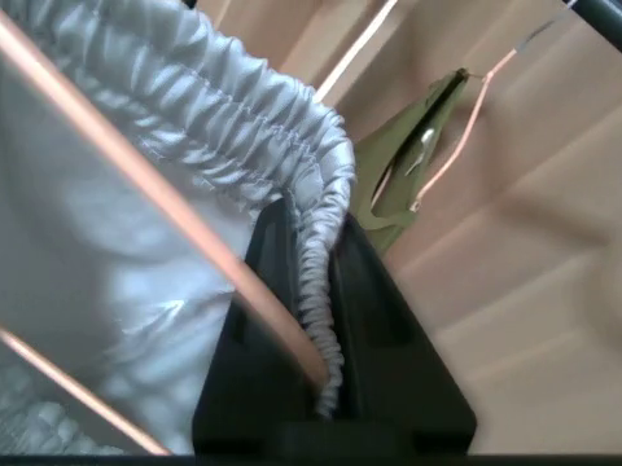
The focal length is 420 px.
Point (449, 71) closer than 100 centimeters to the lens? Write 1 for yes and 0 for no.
1

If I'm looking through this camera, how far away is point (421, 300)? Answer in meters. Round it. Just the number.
0.59

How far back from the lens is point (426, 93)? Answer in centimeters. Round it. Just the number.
45

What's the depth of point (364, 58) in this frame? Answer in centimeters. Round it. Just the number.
48

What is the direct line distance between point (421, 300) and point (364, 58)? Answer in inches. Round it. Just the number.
13

